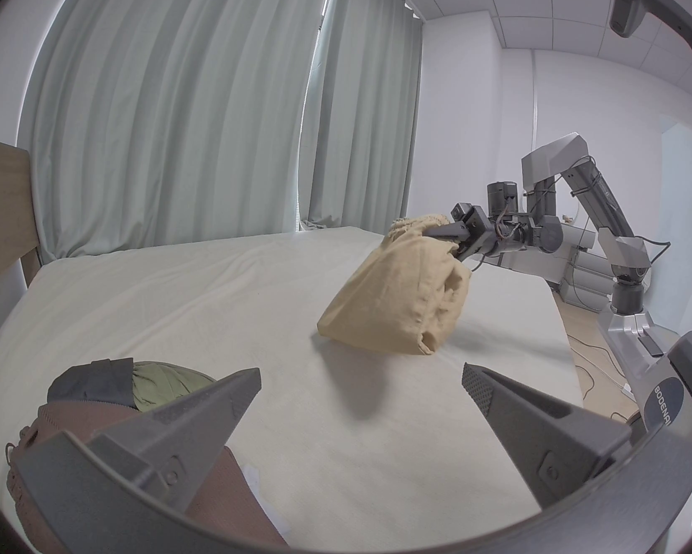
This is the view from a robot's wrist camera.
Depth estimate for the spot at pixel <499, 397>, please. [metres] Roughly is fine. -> About 0.07 metres.
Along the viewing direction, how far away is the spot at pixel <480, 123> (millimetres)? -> Maybe 1579 millimetres.
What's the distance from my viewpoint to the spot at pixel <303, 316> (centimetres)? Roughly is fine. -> Maybe 48 centimetres.
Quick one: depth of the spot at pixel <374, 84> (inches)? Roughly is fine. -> Roughly 54 inches from the viewpoint.
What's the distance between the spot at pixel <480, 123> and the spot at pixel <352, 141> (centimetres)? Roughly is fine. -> About 135 centimetres apart.
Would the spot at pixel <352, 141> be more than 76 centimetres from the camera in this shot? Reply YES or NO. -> YES
